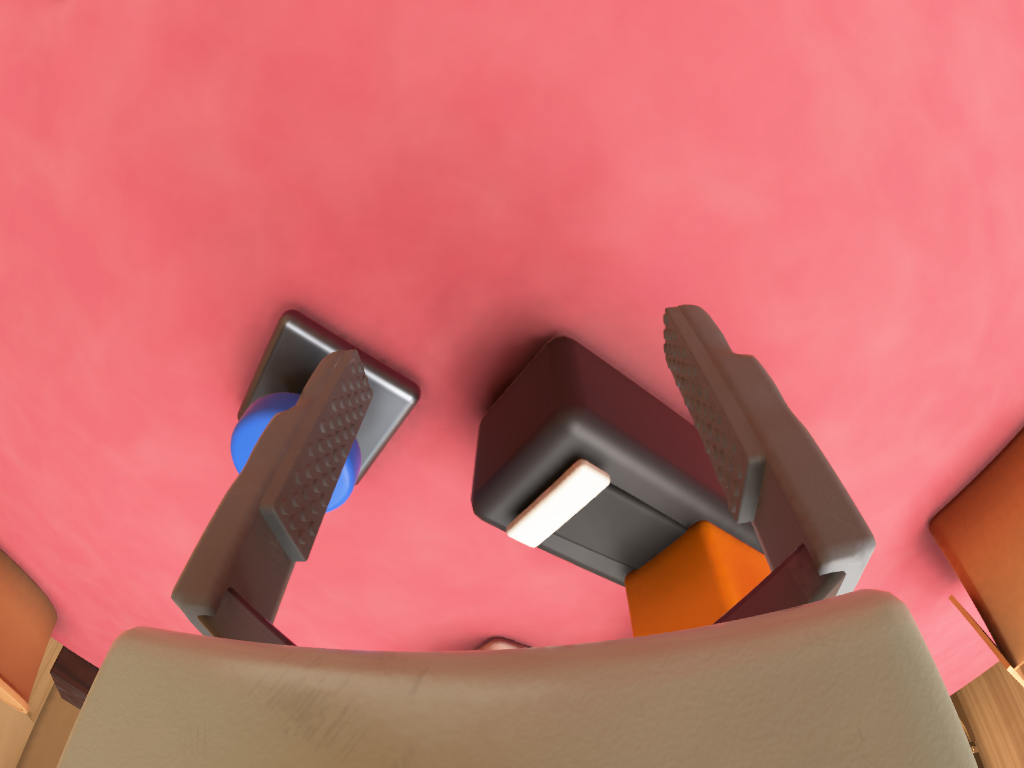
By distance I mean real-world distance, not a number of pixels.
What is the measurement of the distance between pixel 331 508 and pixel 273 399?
4.9cm

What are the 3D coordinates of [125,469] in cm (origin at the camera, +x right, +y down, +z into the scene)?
(-23.9, 5.3, 25.4)

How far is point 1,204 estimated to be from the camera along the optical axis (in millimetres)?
163

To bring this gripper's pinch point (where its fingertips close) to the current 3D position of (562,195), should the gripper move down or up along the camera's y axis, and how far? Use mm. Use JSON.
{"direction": "up", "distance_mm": 59}

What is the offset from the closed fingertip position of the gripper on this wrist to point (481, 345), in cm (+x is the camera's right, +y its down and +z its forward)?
(-1.2, -0.7, 7.2)

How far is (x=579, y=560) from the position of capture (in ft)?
0.613

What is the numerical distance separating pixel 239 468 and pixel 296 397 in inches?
1.57

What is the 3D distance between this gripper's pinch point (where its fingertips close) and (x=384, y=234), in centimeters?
8.2

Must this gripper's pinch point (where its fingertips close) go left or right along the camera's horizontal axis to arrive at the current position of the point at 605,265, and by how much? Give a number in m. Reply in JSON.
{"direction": "right", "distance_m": 0.035}

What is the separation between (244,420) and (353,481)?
4.7cm

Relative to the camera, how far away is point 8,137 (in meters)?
0.145

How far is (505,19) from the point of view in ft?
0.463

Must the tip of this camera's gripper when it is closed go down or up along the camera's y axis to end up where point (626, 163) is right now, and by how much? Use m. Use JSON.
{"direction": "up", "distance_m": 0.069}

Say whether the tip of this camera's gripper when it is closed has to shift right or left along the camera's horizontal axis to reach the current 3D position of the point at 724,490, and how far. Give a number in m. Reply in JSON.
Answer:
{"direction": "right", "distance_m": 0.040}

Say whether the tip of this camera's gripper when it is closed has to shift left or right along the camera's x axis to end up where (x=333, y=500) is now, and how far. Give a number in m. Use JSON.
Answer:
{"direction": "left", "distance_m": 0.068}

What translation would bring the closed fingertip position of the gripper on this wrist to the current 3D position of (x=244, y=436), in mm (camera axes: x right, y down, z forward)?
(-98, 27, 37)

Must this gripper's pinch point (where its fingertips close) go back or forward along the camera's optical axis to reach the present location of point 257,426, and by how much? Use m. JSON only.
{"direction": "forward", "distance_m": 0.034}

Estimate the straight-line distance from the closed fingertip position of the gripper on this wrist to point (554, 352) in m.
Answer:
0.056

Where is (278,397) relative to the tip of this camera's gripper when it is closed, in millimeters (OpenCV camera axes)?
(-85, 13, 40)

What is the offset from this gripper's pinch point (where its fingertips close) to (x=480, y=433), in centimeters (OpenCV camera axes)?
(-1.3, 2.8, 7.3)
